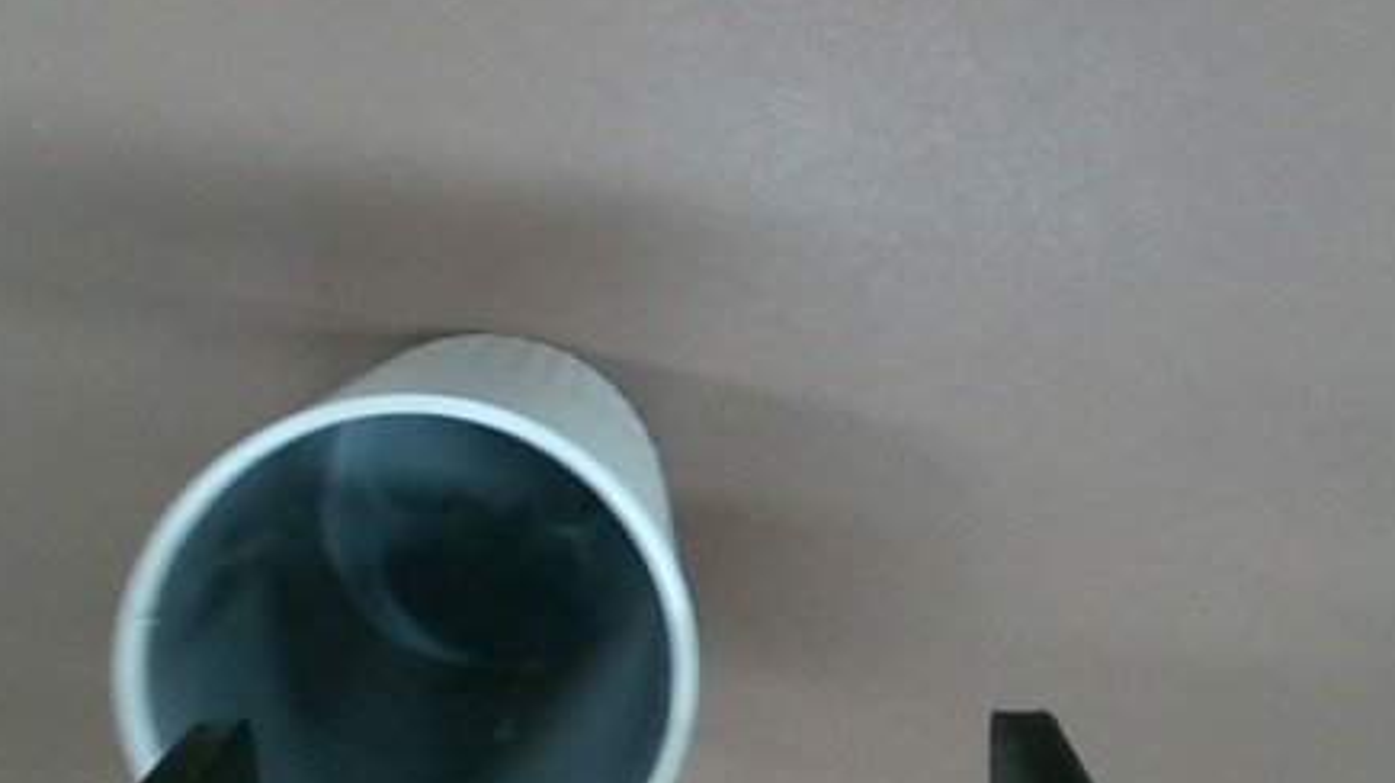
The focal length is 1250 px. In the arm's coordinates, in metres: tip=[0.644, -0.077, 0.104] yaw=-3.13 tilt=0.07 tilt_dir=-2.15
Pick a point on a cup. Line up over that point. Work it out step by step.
Cup: pixel (424, 579)
Spot straight below the gripper: (634, 539)
Offset right in the image ≈ -0.045 m
Offset up in the image ≈ -0.007 m
Image right, in the arm's axes = (cos(yaw), sin(yaw)) = (cos(-3.13), sin(-3.13)) = (-1.000, -0.012)
Image up, in the arm's axes = (-sin(yaw), cos(yaw)) = (0.012, -1.000)
Move = offset right · image right + offset up · image up = -0.045 · (-1.000, -0.012) + (-0.007) · (0.012, -1.000) = (0.045, 0.008) m
Target = tip + move = (0.644, -0.077) + (0.045, 0.008) = (0.689, -0.069) m
Length of the move = √(0.045² + 0.008²) = 0.046 m
Lined up before moving (within 0.02 m)? 0.046 ≥ 0.02, so no
